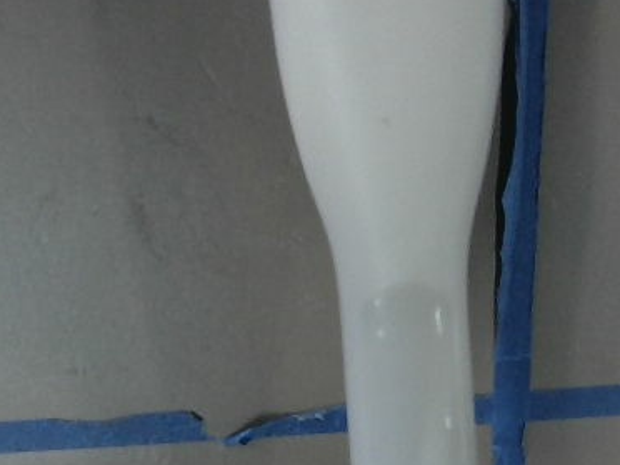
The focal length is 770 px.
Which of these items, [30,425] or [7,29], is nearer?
[7,29]

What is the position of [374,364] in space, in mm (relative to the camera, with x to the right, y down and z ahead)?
(11, 23, 135)

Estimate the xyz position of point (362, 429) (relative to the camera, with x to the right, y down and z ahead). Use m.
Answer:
(0.010, 0.036, 0.138)

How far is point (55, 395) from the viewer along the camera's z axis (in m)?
0.20

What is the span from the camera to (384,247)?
5.20 inches

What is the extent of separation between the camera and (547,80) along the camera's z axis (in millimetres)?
179

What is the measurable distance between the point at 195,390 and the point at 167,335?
0.057ft

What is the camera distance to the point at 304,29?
0.417 feet

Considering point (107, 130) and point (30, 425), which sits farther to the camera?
point (30, 425)

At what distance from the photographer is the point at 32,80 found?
0.588 ft

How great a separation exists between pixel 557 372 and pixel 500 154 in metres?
0.06

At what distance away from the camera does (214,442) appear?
0.21 m

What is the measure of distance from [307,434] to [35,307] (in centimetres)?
7.8

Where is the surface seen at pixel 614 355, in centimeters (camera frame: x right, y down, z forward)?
(8.1, 3.3, 20.2)

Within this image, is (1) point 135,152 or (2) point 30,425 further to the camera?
(2) point 30,425

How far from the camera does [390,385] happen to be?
0.13 meters

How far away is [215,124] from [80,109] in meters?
0.03

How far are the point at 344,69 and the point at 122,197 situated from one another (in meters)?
0.08

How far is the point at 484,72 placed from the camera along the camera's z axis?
0.426 feet

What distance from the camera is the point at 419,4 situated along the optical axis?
0.12 metres

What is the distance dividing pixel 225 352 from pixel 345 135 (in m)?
0.09
